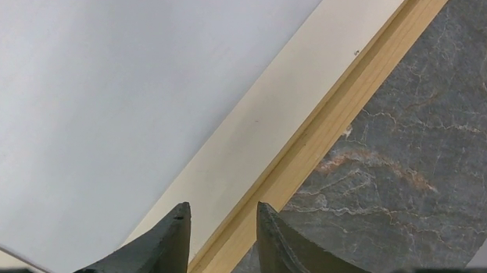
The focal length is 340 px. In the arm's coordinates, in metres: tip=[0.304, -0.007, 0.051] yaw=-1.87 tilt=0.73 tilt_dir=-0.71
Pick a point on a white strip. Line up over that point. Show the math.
White strip: at (223, 169)
Spot straight below the gripper: (197, 184)
Gap right in the image: about 0.016 m
Gap up in the image: about 0.007 m
Image right, in the arm's axes = (cos(yaw), sin(yaw)) = (cos(-1.87), sin(-1.87)) = (-0.295, -0.956)
Image up, in the arm's axes = (-sin(yaw), cos(yaw)) = (0.956, -0.295)
Move = gap right * image right + gap up * image up = 0.016 * (-0.295, -0.956) + 0.007 * (0.956, -0.295) = (0.002, -0.017) m
Target = tip + move = (0.304, -0.007) + (0.002, -0.017) = (0.306, -0.024) m
Length of the move = sqrt(0.002^2 + (-0.017)^2) = 0.017 m
Lined up before moving (within 0.02 m)? 0.017 < 0.02, so yes
